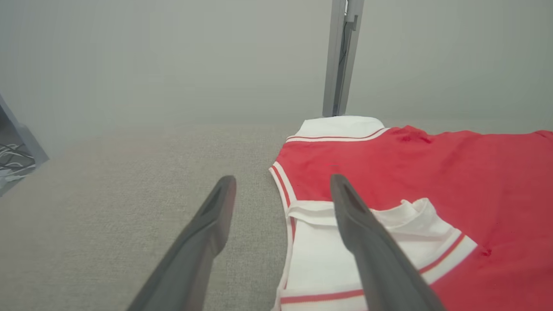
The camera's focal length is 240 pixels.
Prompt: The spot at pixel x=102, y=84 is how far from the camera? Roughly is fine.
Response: Maybe 68 cm.

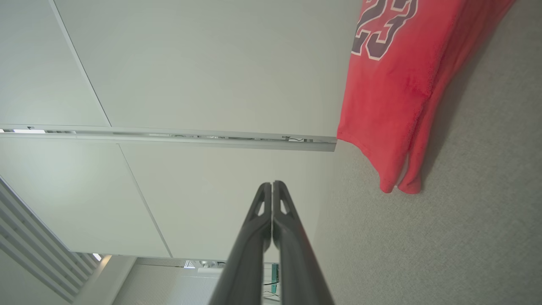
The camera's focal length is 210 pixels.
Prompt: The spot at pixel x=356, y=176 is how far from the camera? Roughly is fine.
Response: Maybe 37 cm.

